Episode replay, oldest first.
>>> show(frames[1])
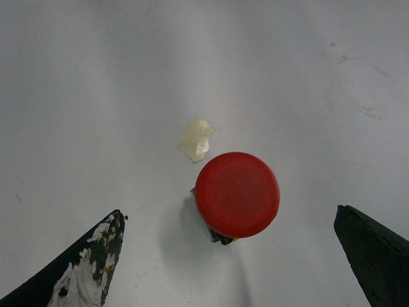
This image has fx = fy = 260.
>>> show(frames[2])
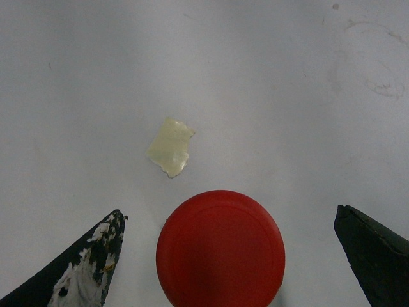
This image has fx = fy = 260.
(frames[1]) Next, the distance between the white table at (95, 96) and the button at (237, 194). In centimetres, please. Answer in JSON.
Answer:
{"estimate_cm": 14.5}
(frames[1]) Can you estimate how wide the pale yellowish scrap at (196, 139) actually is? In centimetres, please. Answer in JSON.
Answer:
{"estimate_cm": 2.2}
